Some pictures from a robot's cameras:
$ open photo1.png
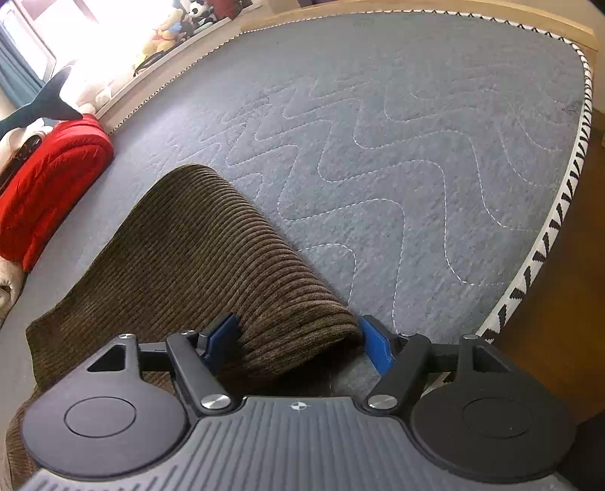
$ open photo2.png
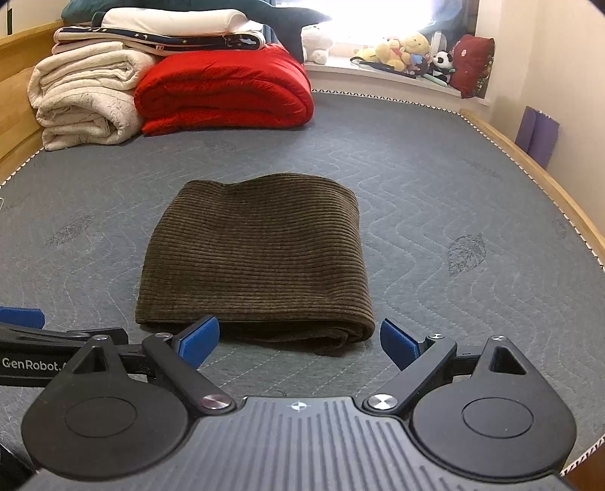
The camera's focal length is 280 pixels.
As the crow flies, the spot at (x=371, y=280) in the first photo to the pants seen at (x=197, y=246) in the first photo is 131 millimeters.
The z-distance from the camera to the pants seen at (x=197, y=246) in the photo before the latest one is 207 millimeters.
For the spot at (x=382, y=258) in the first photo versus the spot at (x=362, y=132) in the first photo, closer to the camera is the spot at (x=382, y=258) in the first photo.
